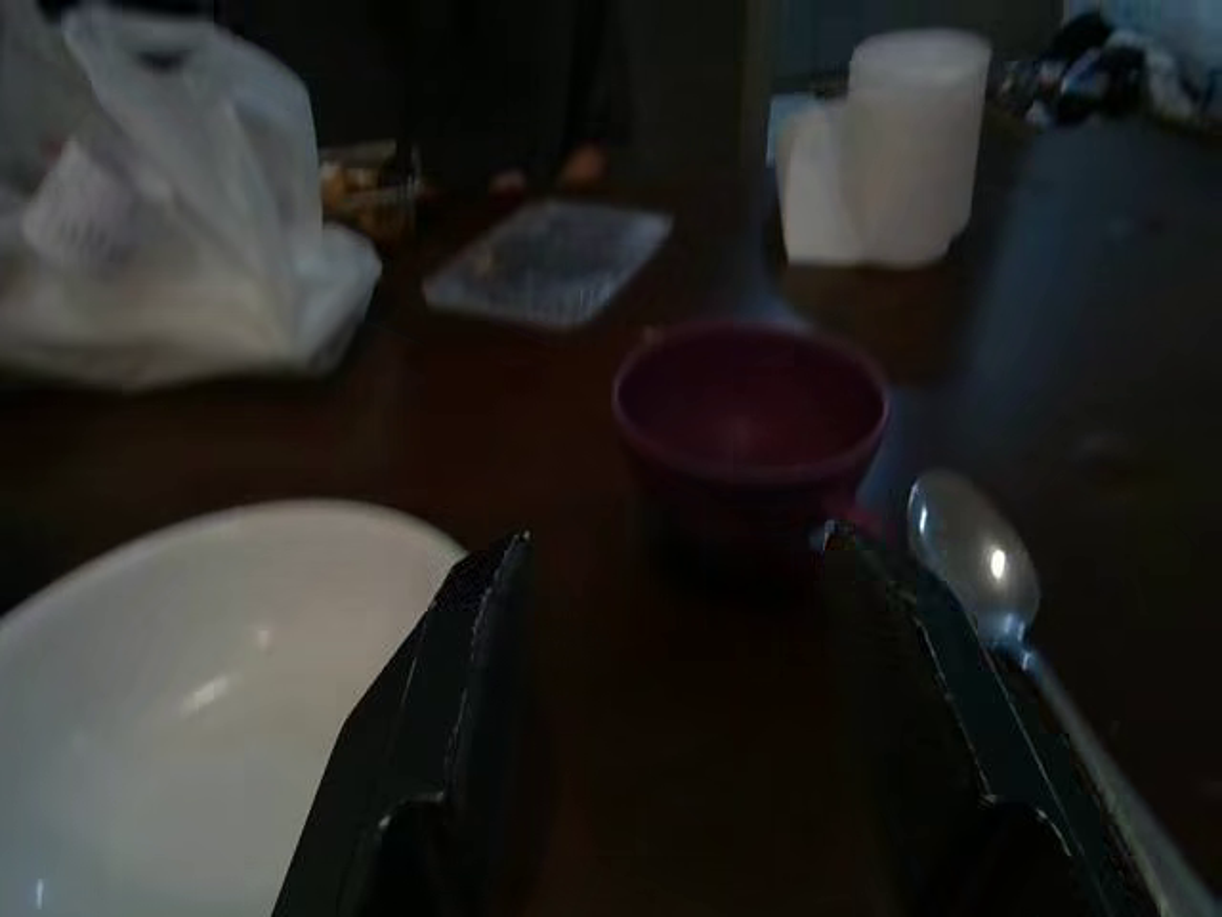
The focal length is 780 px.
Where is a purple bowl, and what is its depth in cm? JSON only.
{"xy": [749, 421], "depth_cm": 30.7}
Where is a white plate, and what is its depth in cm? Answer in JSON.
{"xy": [184, 679], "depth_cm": 24.1}
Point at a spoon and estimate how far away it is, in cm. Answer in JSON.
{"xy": [961, 535], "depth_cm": 26.4}
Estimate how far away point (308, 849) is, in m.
0.06
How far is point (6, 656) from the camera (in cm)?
21.6
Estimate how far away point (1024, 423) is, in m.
0.35
